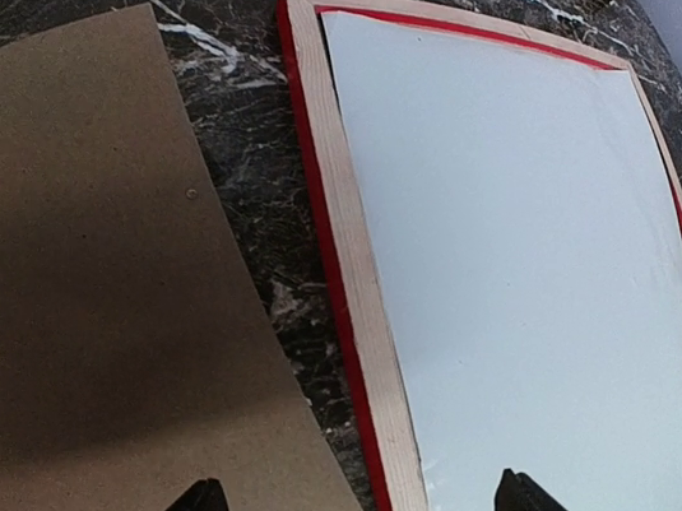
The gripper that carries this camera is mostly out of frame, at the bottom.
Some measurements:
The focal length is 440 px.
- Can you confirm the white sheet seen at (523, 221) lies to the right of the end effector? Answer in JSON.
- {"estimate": true}
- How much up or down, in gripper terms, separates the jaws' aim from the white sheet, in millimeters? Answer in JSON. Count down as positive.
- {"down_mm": -14}
